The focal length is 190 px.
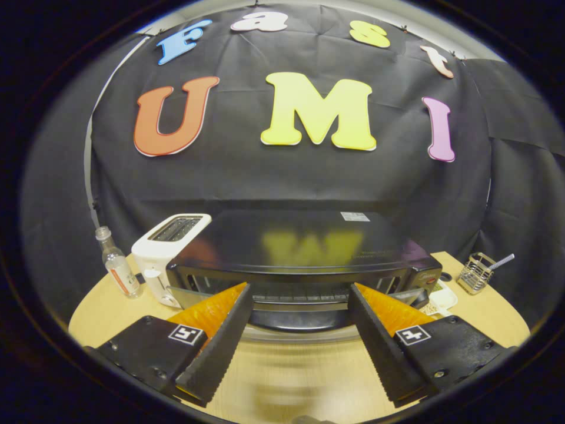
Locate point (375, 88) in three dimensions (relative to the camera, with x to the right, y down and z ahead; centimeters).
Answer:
(30.3, -49.7, 45.4)

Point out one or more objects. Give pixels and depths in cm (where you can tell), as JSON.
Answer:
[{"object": "white dish", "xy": [442, 297], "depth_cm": 28.2}, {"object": "pale wooden table", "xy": [286, 377]}, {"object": "door", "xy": [298, 315]}, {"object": "wire basket", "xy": [475, 274]}, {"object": "toaster oven", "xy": [303, 259], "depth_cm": 19.9}, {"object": "small clear bottle", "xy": [118, 265]}]

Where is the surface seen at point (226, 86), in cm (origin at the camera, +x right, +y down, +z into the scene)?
(-19.2, -44.9, 44.6)

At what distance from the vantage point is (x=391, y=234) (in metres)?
0.256

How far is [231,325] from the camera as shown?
0.290ft

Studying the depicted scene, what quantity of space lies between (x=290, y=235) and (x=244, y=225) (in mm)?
81

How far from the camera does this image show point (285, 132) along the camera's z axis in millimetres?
498

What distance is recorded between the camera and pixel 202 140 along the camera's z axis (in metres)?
0.484

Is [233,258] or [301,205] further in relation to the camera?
[301,205]

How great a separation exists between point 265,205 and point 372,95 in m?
0.551

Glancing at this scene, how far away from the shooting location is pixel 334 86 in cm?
46.1

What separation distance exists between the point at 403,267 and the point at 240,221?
10.05 inches

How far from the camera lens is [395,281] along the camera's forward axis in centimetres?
19.1

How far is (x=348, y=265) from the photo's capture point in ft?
0.599

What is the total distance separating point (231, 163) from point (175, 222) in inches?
9.51

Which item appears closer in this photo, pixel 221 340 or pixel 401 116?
pixel 221 340

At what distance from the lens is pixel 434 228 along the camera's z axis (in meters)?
0.572

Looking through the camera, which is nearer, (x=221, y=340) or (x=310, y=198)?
(x=221, y=340)
